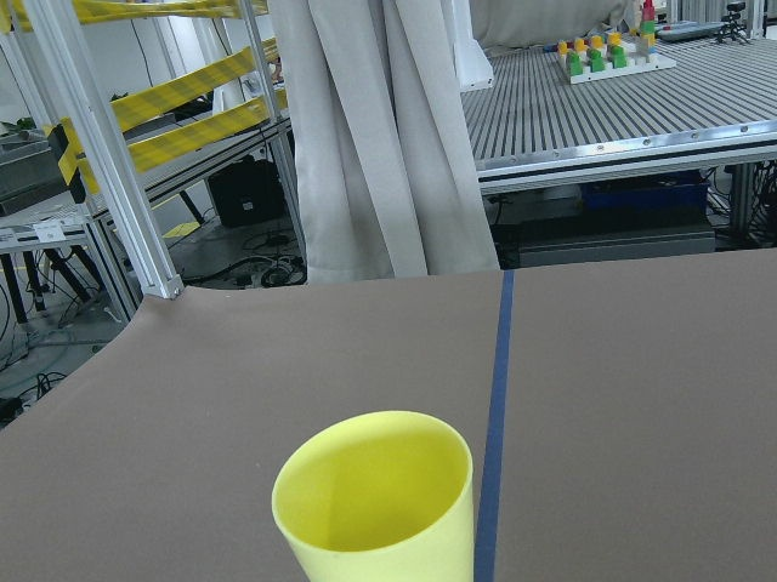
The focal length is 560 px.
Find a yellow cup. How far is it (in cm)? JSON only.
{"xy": [373, 496], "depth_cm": 26.1}
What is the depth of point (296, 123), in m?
1.13
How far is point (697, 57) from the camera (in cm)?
176.4
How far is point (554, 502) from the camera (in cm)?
30.0
